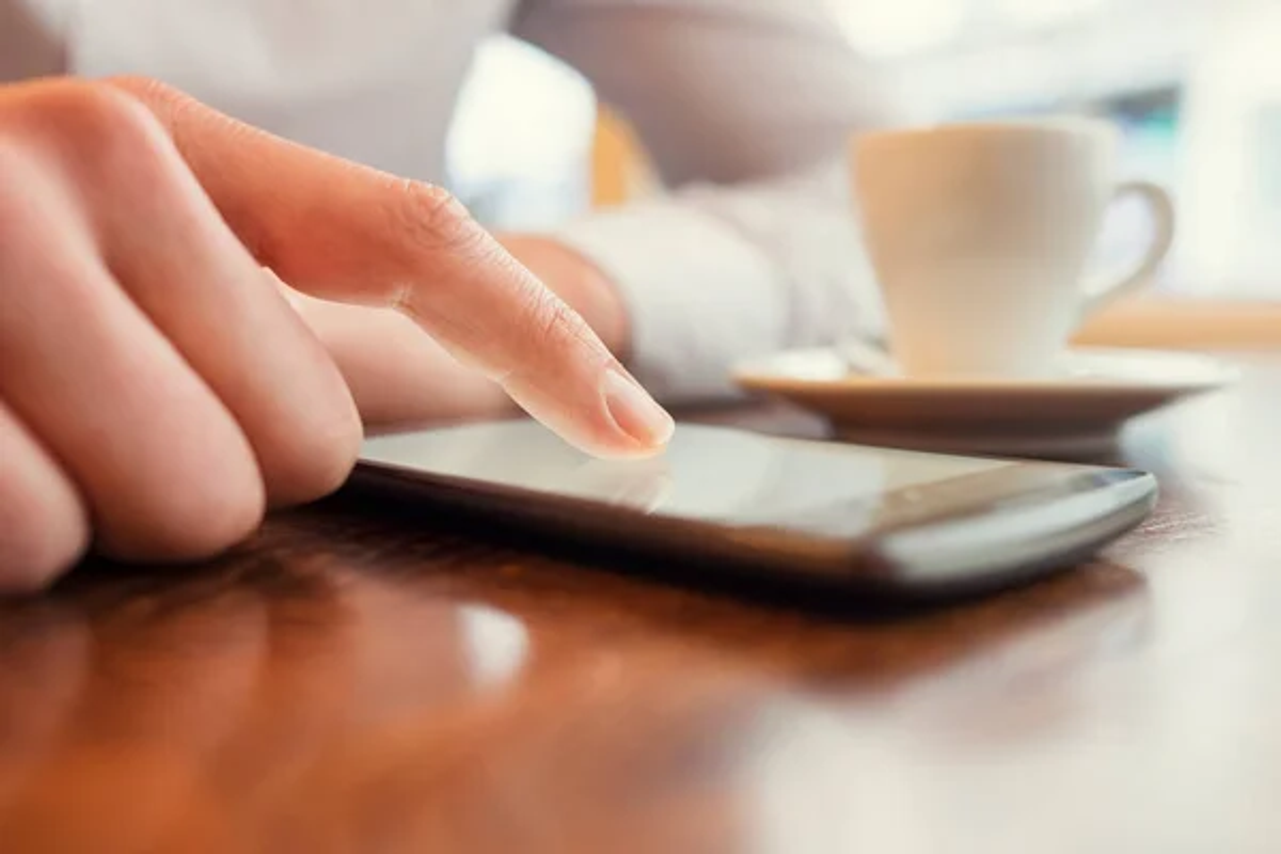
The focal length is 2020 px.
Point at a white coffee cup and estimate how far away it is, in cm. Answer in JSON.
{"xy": [993, 238], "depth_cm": 49.7}
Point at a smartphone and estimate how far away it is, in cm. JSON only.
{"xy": [782, 504], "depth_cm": 31.6}
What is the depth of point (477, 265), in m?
0.344
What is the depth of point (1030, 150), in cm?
48.6
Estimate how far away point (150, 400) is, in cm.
32.6
